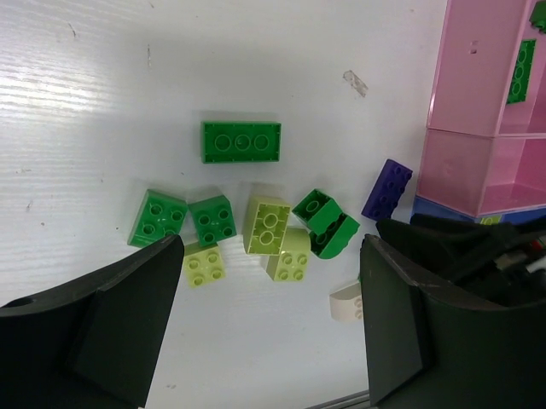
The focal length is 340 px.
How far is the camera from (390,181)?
0.340 m

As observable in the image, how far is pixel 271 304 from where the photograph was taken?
34.2 cm

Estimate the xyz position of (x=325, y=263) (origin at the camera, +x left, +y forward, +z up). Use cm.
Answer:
(-5.5, 35.3, -5.9)

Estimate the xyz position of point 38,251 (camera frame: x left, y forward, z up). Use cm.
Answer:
(17.1, 24.2, -3.2)

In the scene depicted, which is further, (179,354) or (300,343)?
(300,343)

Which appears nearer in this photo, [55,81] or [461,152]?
[55,81]

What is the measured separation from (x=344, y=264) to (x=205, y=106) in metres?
0.218

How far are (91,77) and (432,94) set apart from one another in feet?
1.006

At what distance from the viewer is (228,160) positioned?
0.870 ft

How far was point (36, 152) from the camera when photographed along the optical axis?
0.222m

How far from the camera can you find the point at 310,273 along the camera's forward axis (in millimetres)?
349

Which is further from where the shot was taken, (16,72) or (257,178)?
(257,178)

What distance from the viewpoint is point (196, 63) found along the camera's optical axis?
0.244 metres

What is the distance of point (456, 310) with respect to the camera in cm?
6.5

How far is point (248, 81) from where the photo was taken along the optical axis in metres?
0.263

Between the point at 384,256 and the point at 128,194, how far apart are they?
0.678 feet

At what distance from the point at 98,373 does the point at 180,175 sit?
0.192 meters
